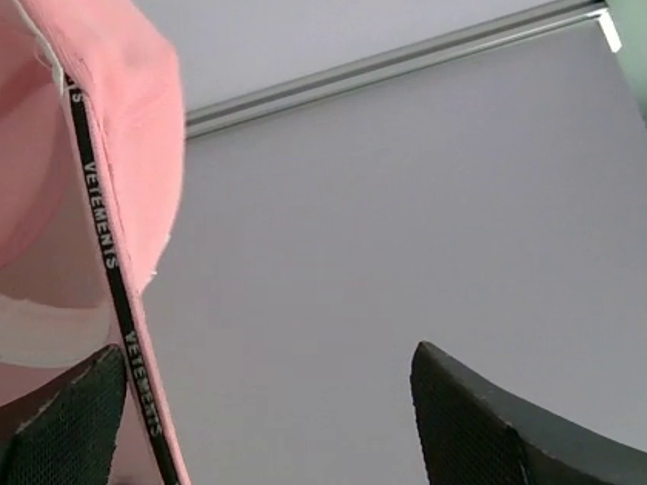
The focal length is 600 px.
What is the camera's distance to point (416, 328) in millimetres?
750

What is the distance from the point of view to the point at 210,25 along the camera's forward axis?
0.627m

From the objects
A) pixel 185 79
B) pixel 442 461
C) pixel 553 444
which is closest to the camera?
pixel 553 444

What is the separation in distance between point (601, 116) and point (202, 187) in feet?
1.704

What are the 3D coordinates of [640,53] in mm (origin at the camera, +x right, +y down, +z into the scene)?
(868, -520, 1762)

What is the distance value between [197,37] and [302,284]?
1.035ft

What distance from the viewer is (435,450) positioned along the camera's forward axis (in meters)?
0.129

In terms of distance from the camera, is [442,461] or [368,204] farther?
[368,204]

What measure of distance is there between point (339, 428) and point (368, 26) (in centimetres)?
47.7

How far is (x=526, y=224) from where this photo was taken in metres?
0.773

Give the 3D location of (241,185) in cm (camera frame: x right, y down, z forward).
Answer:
(-11.1, -7.6, 79.6)

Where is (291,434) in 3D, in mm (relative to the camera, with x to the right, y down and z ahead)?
(-40, 236, 726)

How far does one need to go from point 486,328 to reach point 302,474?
0.286 m

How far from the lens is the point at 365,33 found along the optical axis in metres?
0.730

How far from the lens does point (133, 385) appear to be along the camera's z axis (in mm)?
146

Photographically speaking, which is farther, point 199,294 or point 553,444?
point 199,294

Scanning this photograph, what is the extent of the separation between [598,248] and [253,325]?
43.6 centimetres

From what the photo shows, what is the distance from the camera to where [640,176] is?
0.782 m

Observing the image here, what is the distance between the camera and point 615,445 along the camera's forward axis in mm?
88

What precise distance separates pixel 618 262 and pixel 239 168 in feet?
1.602

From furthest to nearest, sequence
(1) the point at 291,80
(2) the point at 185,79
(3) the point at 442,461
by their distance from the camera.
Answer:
1. (1) the point at 291,80
2. (2) the point at 185,79
3. (3) the point at 442,461

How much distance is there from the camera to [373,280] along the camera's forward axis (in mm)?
764
